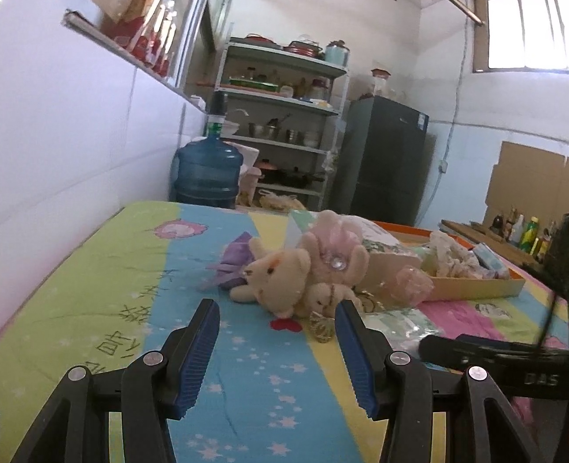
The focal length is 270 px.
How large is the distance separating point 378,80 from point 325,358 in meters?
2.58

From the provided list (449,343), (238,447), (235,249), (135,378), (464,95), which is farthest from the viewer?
(464,95)

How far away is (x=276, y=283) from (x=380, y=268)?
0.442ft

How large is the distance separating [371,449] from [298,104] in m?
2.22

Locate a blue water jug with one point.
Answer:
(207, 171)

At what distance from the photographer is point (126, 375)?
6.2 centimetres

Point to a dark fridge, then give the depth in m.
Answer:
(386, 162), 2.068 m

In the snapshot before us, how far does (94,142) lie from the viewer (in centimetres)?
30.2

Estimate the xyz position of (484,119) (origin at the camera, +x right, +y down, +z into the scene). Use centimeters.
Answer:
(155.6, -87.1, 155.1)

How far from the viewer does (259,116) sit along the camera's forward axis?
2.23 m

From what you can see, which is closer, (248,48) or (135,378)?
(135,378)

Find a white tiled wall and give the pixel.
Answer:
(42, 153)

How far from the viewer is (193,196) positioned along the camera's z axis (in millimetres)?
1031

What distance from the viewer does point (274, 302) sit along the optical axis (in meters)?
0.23

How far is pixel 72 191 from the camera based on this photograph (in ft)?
0.87

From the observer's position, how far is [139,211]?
42.2cm

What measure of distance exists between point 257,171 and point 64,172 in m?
1.43

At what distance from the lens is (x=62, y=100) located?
0.640 ft

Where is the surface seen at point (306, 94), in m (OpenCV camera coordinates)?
(0.200, -1.231, 2.236)

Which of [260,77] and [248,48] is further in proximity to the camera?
[260,77]
